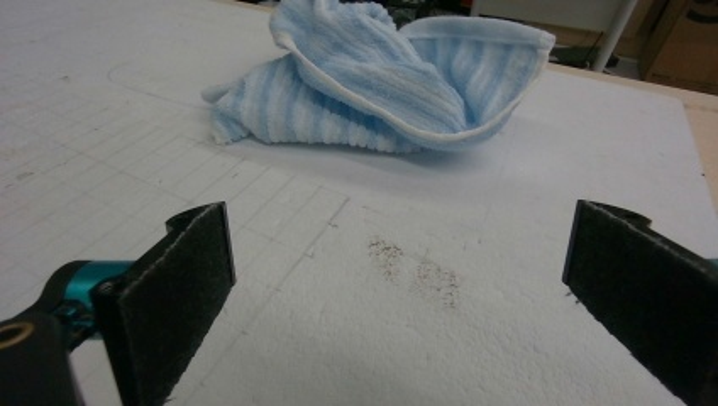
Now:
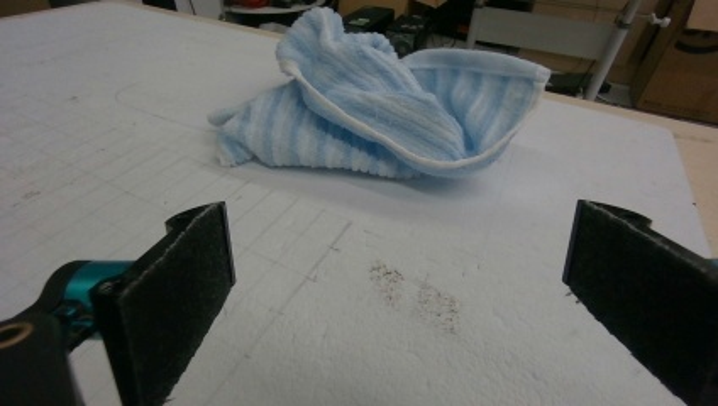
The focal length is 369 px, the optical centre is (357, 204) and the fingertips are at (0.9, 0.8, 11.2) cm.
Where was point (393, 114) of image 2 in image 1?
[391, 85]
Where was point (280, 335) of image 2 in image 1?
[277, 312]
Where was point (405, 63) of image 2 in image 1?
[403, 33]
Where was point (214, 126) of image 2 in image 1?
[208, 103]
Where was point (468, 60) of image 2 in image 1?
[469, 27]
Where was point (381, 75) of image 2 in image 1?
[378, 45]
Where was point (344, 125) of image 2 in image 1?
[341, 98]
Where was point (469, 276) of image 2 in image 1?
[470, 250]
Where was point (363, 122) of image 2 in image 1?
[360, 95]
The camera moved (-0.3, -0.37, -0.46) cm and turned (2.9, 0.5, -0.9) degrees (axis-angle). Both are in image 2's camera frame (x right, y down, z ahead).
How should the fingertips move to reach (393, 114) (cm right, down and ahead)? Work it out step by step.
In image 1: (391, 85)
Lens distortion: small
With the camera's turn undone = (391, 85) rotated by (-2.9, -0.5, 0.9) degrees = (389, 106)
Parallax in y = 106 - 114 = -8 px, too small to triangulate
Depth by eye ~ 23.2 cm
Right of the camera = (x - centre x) * depth / focal length = (393 - 357) * 23.2 / 369 = 2.3 cm
Down from the camera = (y - centre y) * depth / focal length = (114 - 204) * 23.2 / 369 = -5.7 cm
Offset = (right, down, depth) - fingertips = (2.3, -5.7, 23.2) - (0.9, 0.8, 11.2) = (1.4, -6.5, 12.0) cm
Would the fingertips close on that exact spot? no
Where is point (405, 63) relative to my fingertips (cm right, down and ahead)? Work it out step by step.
In image 1: (403, 33)
Lens distortion: small
With the camera's turn undone = (403, 33) rotated by (-2.9, -0.5, 0.9) degrees = (401, 56)
Parallax in y = 56 - 63 = -7 px, too small to triangulate
Depth by eye ~ 26.6 cm
Right of the camera = (x - centre x) * depth / focal length = (405 - 357) * 26.6 / 369 = 3.5 cm
Down from the camera = (y - centre y) * depth / focal length = (63 - 204) * 26.6 / 369 = -10.2 cm
Offset = (right, down, depth) - fingertips = (3.5, -10.2, 26.6) - (0.9, 0.8, 11.2) = (2.6, -11.0, 15.4) cm
Would the fingertips close on that exact spot? no
